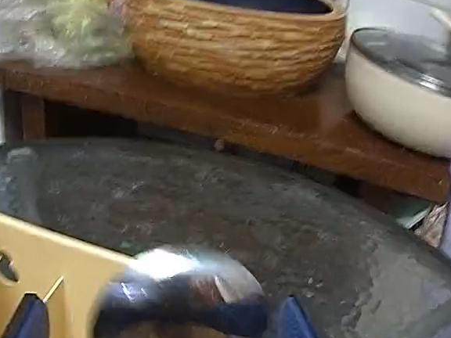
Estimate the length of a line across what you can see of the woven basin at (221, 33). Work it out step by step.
True size ≈ 34.0 cm
Edge pixels: (127, 22), (339, 46)
Apparent size = √((339 − 127)² + (46 − 22)²) = 213 px
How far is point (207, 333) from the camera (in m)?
0.111
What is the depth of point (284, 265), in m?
0.427
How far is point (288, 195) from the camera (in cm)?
52.9
